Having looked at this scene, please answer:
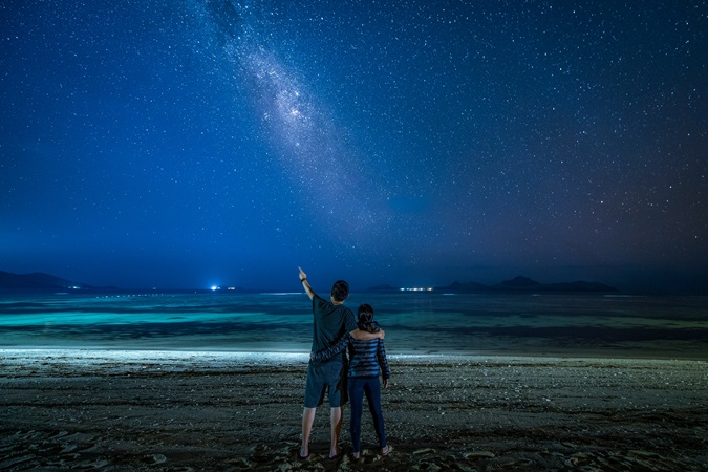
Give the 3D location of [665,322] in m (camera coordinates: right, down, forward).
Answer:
(27.94, 7.76, 35.91)

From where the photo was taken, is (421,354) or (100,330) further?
(100,330)

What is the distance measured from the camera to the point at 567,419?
689 centimetres

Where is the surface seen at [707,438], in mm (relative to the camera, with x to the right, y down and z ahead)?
(5256, 3018, 5953)

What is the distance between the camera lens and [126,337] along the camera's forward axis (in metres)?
26.0

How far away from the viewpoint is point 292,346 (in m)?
20.5

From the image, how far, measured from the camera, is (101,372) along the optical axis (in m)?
11.3

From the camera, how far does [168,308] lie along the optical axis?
65.4 meters

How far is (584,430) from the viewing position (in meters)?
6.29

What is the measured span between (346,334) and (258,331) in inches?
1063

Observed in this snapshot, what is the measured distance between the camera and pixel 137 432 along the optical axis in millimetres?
6242

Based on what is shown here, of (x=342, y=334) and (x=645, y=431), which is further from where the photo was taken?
(x=645, y=431)

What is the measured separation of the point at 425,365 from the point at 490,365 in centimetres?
198

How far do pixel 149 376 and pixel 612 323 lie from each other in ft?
123

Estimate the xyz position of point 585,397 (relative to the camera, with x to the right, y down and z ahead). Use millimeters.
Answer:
(4871, 3383, 8414)

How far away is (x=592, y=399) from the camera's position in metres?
8.25

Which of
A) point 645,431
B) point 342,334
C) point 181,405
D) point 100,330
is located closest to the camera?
point 342,334

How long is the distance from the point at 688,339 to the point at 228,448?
2916cm

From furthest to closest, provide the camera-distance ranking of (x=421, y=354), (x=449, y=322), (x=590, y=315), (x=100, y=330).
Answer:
(x=590, y=315), (x=449, y=322), (x=100, y=330), (x=421, y=354)

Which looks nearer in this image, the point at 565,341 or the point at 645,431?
the point at 645,431

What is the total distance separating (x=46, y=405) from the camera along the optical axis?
25.5 ft

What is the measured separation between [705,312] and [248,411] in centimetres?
6393

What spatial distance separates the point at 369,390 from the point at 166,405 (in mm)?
4972
